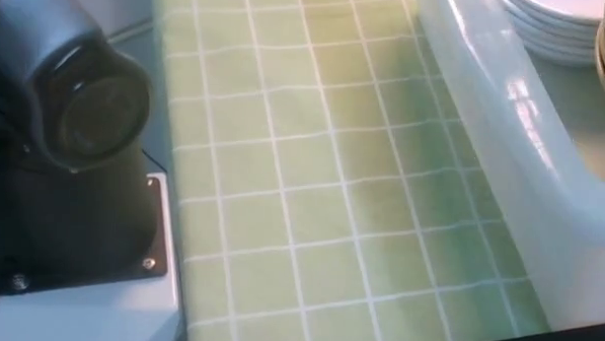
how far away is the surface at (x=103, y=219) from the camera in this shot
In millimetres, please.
488 millimetres

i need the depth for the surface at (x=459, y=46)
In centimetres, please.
44.7 centimetres

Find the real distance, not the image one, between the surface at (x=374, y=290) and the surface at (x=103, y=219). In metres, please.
0.147 metres

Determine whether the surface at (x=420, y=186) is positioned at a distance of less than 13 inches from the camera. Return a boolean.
false

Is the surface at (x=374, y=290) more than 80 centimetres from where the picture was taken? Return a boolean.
false

